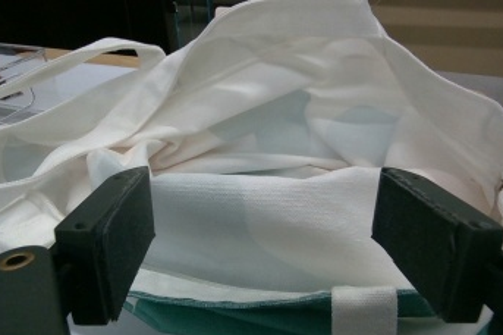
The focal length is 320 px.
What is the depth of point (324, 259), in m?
0.154
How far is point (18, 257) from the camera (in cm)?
6.5
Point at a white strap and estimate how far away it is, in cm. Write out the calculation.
Position in the image: (364, 315)
Opposite edges: (332, 319), (396, 319)
Size in pixels = 396 - 332 = 64 px
True size ≈ 2.4 cm
Distance = focal length * true size / size in pixels = 320 * 2.4 / 64 = 12.0 cm
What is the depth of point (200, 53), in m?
0.234
